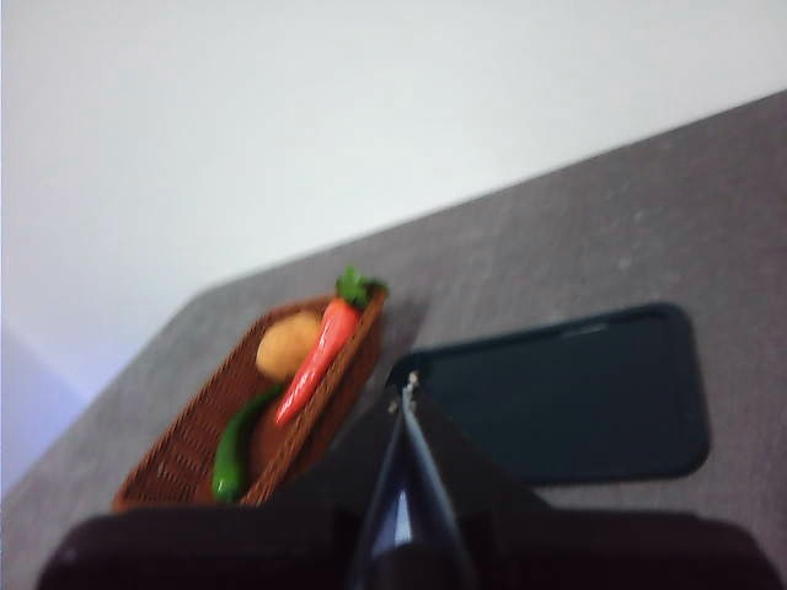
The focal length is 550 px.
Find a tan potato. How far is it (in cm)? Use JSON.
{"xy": [288, 341], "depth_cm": 59.0}
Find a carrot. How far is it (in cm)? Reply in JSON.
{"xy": [342, 312], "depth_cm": 56.5}
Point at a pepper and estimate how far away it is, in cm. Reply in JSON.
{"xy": [230, 482], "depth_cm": 47.8}
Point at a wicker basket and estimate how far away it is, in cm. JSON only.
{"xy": [174, 473], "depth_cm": 54.3}
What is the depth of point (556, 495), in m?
0.36
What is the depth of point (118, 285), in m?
1.16
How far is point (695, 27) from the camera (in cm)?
62.3
